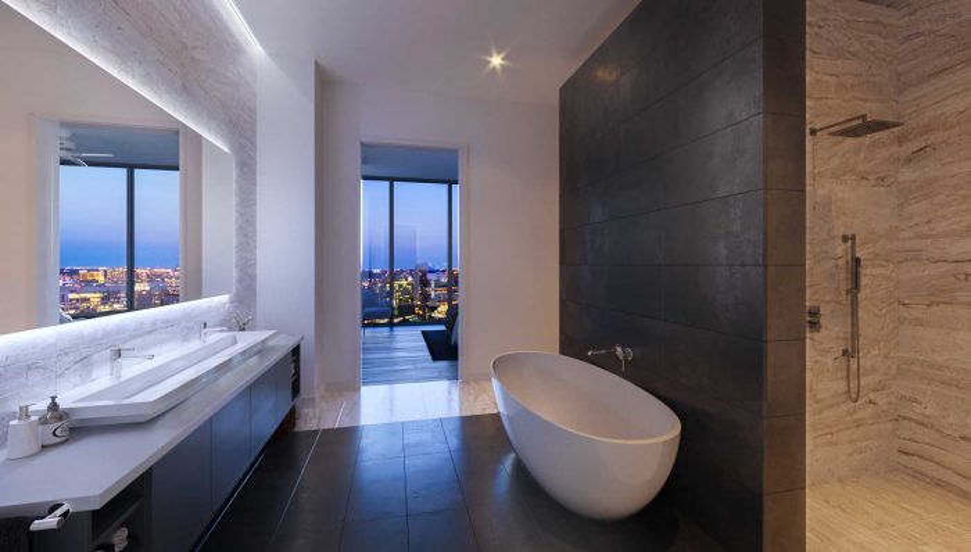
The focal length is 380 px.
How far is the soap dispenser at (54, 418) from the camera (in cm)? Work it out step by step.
Endpoints: (51, 396), (56, 444)
True size ≈ 15.8 cm
Apparent size = √((56 − 51)² + (444 − 396)²) = 48 px
Distance from the camera = focal length × true size ÷ apparent size = 380 × 15.8 ÷ 48 = 125.1 cm
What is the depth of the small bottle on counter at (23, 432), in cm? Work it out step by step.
Endpoints: (23, 404), (23, 458)
True size ≈ 16.1 cm
Apparent size = 458 − 404 = 54 px
Distance from the camera = focal length × true size ÷ apparent size = 380 × 16.1 ÷ 54 = 113.3 cm
